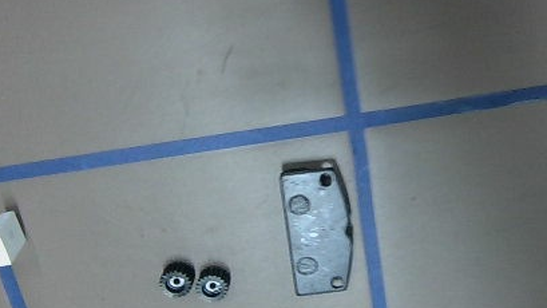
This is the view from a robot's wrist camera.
Is the small black bearing gear @ (177, 276) more than 40 millimeters wide, edge to edge? Return JSON. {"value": false}
